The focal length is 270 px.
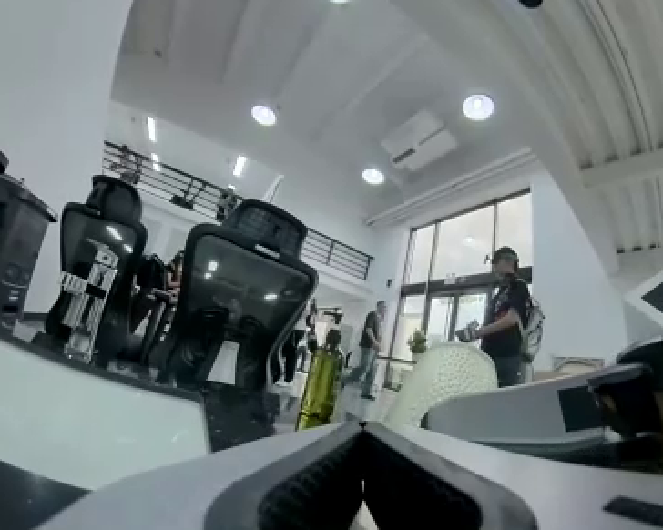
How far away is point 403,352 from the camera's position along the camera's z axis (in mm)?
4994

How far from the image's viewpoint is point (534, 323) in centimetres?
159.9

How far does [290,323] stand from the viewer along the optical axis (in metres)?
0.996

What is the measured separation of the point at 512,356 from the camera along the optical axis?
58.70 inches

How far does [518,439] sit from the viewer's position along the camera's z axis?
0.094m
